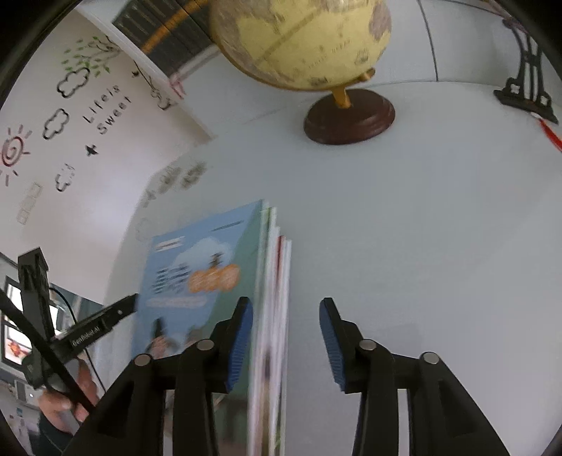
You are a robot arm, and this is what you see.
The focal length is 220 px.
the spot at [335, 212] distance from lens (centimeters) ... 21
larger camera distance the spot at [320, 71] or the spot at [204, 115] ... spot at [204, 115]
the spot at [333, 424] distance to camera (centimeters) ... 12
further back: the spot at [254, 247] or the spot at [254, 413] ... spot at [254, 247]
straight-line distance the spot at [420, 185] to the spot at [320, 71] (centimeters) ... 15
